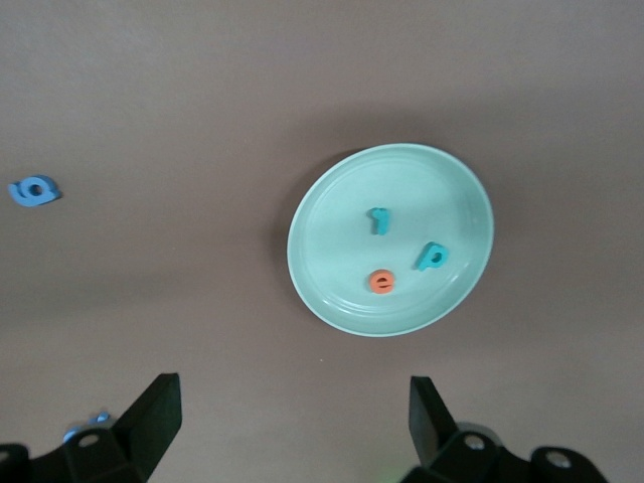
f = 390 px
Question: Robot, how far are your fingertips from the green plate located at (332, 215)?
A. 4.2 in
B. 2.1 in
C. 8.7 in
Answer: C

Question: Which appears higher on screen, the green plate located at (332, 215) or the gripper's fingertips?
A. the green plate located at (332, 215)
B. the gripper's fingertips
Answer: A

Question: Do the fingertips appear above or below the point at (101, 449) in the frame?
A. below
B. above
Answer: B

